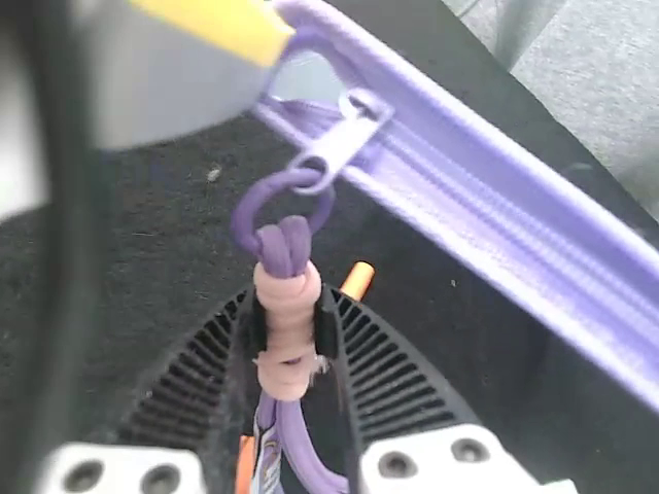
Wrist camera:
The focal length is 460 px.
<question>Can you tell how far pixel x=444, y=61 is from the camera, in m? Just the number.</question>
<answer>0.396</answer>
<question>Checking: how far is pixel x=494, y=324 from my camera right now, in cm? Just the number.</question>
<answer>23.7</answer>
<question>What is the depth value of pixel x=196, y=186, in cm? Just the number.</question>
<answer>21.8</answer>
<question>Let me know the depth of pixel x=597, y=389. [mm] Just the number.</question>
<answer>237</answer>
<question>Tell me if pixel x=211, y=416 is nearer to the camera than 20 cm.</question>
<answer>yes</answer>
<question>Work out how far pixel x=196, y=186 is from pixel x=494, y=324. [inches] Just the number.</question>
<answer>6.4</answer>
